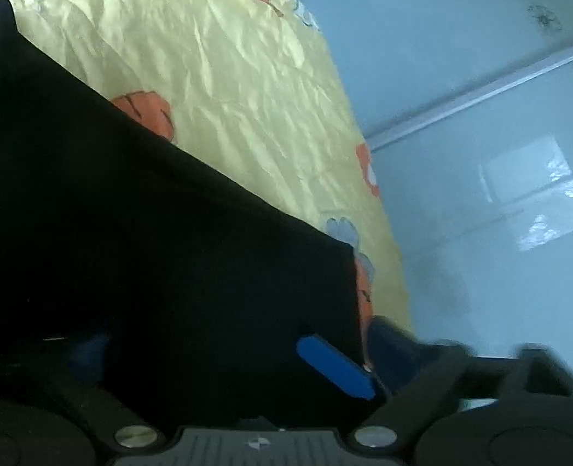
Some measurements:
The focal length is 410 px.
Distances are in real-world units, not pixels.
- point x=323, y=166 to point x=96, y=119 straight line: 25.4cm
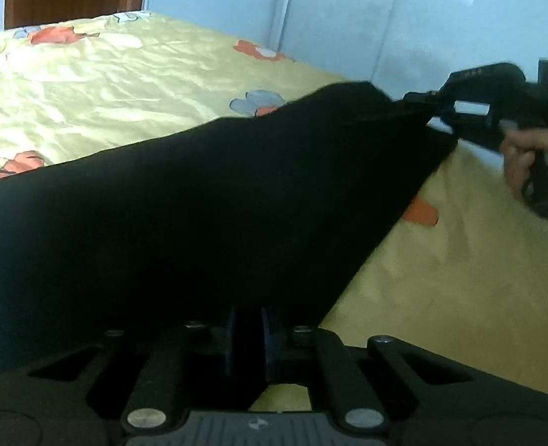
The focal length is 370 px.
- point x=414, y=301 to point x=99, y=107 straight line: 27.0cm
